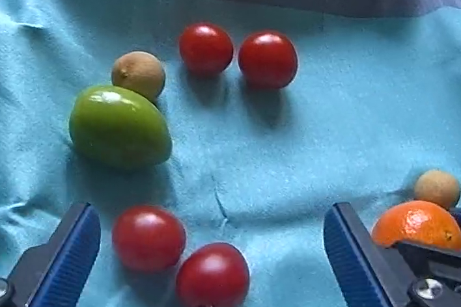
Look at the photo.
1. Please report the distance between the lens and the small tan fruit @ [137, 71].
18.0 centimeters
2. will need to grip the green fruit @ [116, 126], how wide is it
4.4 centimeters
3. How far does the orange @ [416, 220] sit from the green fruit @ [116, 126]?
13.1 centimeters
